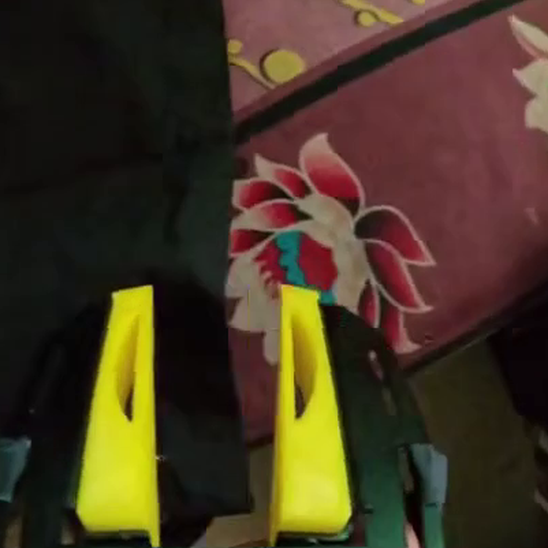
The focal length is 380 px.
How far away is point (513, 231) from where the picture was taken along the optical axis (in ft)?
0.961

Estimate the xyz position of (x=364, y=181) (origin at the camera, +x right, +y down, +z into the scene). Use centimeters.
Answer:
(7.0, -7.1, 29.0)

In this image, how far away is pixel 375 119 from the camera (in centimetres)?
28.8

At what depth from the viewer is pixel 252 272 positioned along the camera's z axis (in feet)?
0.958

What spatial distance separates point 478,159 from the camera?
290 millimetres

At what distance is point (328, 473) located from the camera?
0.220 ft

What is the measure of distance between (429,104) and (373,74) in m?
0.051

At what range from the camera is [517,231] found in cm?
29.3

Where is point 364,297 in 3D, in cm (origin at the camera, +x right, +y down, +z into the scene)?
(7.0, 1.7, 29.3)

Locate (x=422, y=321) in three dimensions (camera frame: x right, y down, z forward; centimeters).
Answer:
(12.0, 3.7, 29.7)

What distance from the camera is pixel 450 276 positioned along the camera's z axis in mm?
295

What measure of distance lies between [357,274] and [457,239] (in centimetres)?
8.8

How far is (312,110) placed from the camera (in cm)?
28.8

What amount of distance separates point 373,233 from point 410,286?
0.166 ft

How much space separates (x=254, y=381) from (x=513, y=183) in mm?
272

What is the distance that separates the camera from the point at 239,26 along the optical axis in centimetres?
28.6

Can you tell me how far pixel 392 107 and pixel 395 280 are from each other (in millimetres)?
137

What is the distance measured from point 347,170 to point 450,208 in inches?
3.46
